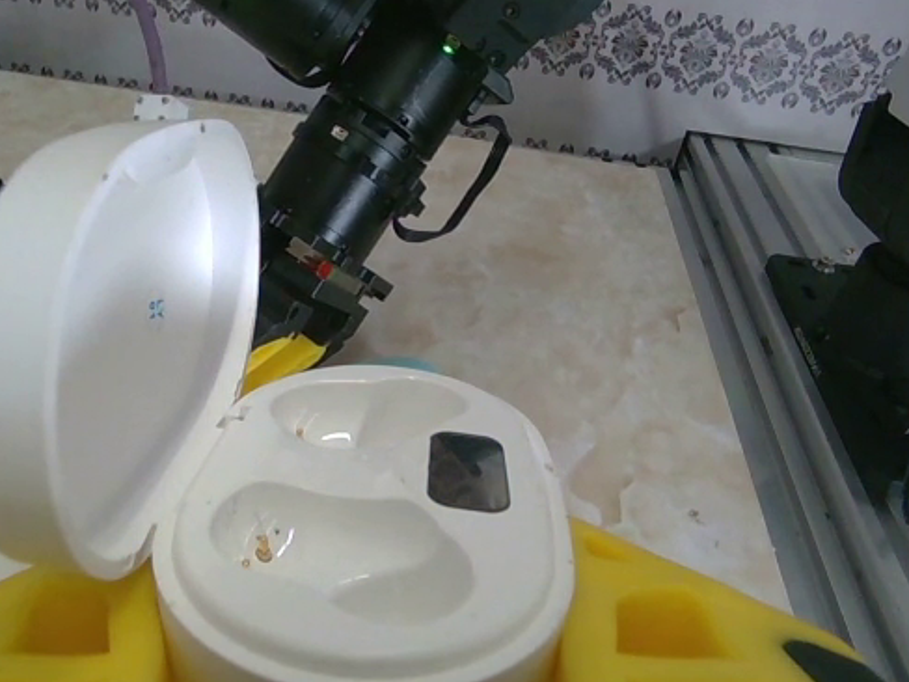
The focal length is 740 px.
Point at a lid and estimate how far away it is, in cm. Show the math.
Location: (103, 325)
Endpoints: (63, 565), (137, 124)
Apparent size = √((137 - 63)² + (565 - 124)²) = 447 px
True size ≈ 3.8 cm
Depth = focal length · true size / apparent size = 740 · 3.8 / 447 = 6.3 cm
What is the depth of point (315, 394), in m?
0.097
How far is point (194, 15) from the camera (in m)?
0.699
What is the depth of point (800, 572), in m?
0.313
